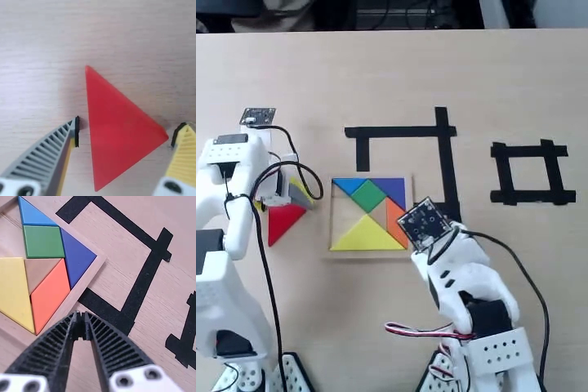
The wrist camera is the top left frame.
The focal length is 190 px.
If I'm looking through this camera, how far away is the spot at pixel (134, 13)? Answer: 9.1 centimetres
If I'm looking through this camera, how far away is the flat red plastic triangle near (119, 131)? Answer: 12.2 centimetres
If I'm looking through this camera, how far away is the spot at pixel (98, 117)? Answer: 11.8 centimetres
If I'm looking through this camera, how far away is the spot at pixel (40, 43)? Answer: 9.7 centimetres
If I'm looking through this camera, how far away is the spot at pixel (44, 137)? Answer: 10.0 centimetres
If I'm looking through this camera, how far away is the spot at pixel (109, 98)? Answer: 11.3 centimetres
